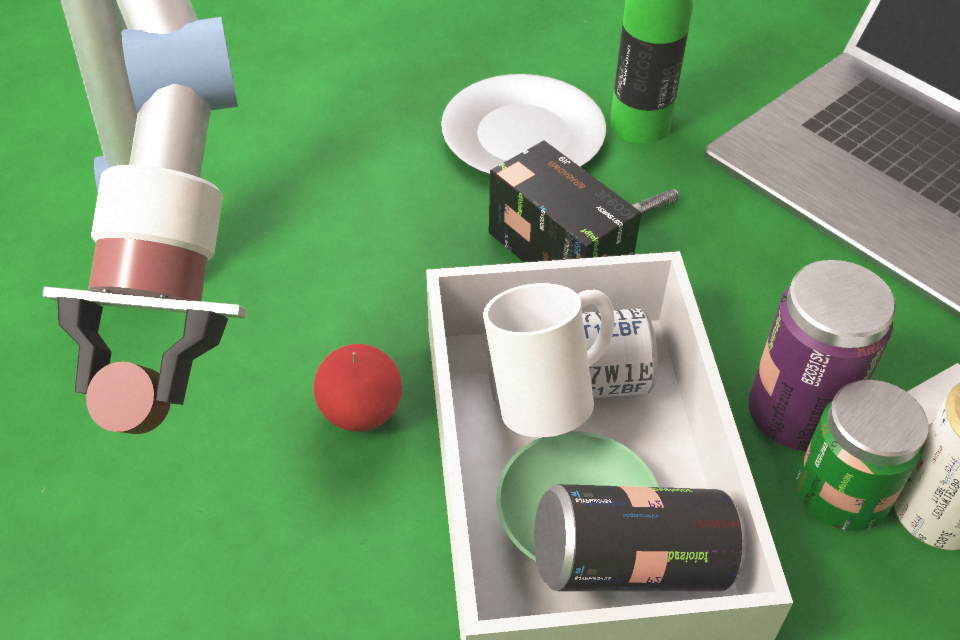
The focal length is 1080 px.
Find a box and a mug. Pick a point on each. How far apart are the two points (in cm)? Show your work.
Box: pixel (557, 209), depth ≈ 88.1 cm
Mug: pixel (546, 358), depth ≈ 71.1 cm
Offset across the image ≈ 11.7 cm
Depth offset = 88.1 − 71.1 = 17.0 cm
Total distance = √(offset across the image² + depth offset²) = √(11.7² + 17.0²) = 20.6 cm
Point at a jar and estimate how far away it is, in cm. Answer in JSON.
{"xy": [819, 347], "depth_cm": 73.2}
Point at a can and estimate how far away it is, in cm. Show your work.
Location: (638, 539)
Opposite edges: (534, 537), (745, 539)
Span in the image = √((745 − 534)² + (539 − 537)²) = 211 px
Actual span ≈ 13.3 cm
Distance from the camera = focal length × actual span / span in the image = 1080 × 13.3 / 211 = 68.1 cm
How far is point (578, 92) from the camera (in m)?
1.081
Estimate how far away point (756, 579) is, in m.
0.698
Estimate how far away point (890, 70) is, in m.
1.109
